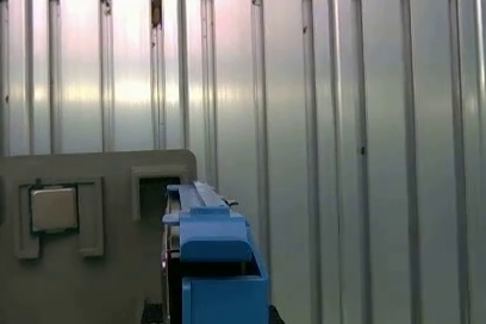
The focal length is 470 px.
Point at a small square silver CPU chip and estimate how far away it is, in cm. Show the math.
Location: (53, 204)
Edge pixels: (32, 210), (77, 208)
Size in the image = sqrt((77 - 32)^2 + (210 - 208)^2) = 45 px
True size ≈ 3.2 cm
Depth = focal length * true size / size in the image = 470 * 3.2 / 45 = 33.4 cm
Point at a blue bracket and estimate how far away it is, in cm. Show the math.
Location: (224, 310)
Edge pixels: (182, 290), (268, 280)
Size in the image = sqrt((268 - 182)^2 + (290 - 280)^2) = 87 px
True size ≈ 2.1 cm
Depth = focal length * true size / size in the image = 470 * 2.1 / 87 = 11.3 cm
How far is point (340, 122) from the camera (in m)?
0.376
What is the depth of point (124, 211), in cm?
35.7
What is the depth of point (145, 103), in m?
0.370
